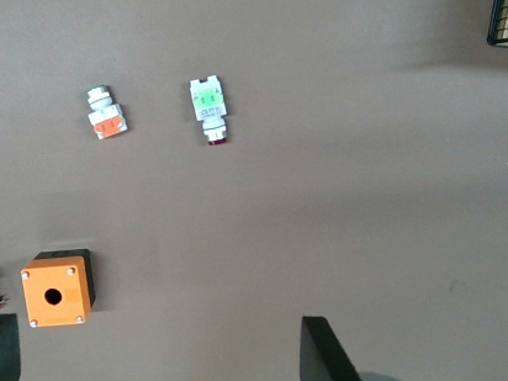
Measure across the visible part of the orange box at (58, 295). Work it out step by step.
Actual size ≈ 9.1 cm
Edge pixels: (55, 252), (61, 325)
Apparent size = √((61 − 55)² + (325 − 252)²) = 73 px
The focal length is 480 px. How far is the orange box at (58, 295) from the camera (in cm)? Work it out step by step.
Depth = focal length × actual size / apparent size = 480 × 9.1 / 73 = 59.8 cm
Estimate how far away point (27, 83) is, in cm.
61.2
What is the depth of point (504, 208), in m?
0.624
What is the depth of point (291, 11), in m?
0.591
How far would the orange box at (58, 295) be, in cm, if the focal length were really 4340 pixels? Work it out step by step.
Depth = focal length × actual size / apparent size = 4340 × 9.1 / 73 = 541.0 cm
